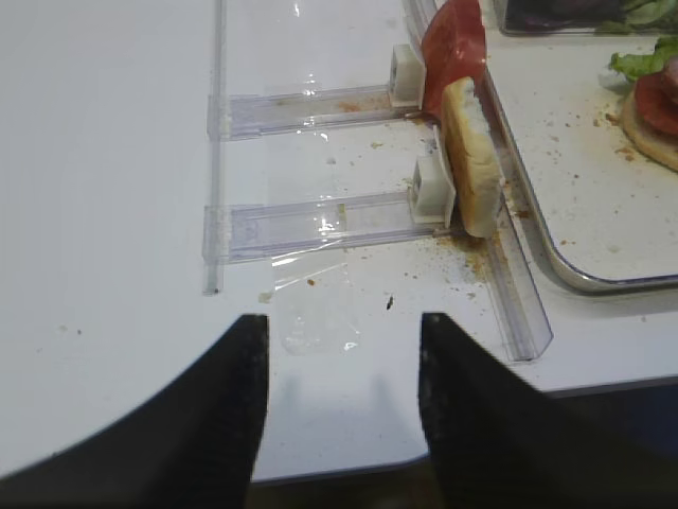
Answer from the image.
<question>What distance lies between the tomato slice at (457, 47) and the tips of the gripper?</question>
<answer>From the fingertips, the distance to the tomato slice at (457, 47) comes to 26.5 centimetres.</answer>
